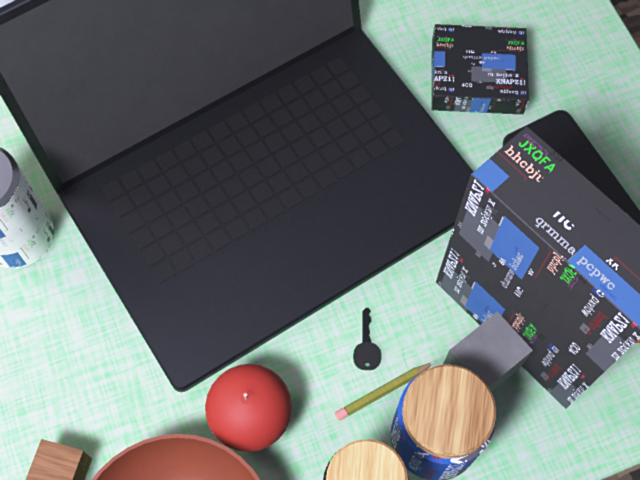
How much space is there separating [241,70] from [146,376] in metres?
0.296

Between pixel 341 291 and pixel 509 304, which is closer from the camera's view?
pixel 509 304

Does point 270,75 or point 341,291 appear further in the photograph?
point 270,75

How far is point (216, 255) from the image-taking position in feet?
2.869

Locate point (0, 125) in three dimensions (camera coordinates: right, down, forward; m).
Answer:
(-0.306, -0.110, 0.938)

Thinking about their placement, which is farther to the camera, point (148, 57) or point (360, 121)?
point (360, 121)

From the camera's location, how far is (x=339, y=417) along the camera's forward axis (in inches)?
32.37

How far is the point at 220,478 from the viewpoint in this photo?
0.792 m

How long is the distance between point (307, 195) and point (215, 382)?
7.95 inches

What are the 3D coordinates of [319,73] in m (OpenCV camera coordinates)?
(0.000, -0.161, 0.947)

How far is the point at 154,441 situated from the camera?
0.767 metres

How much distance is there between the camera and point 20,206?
799 millimetres

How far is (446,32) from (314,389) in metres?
0.369

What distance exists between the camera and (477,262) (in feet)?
2.533

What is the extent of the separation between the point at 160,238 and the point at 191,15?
199 millimetres

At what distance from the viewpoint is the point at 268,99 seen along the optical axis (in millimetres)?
936

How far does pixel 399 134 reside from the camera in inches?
36.28
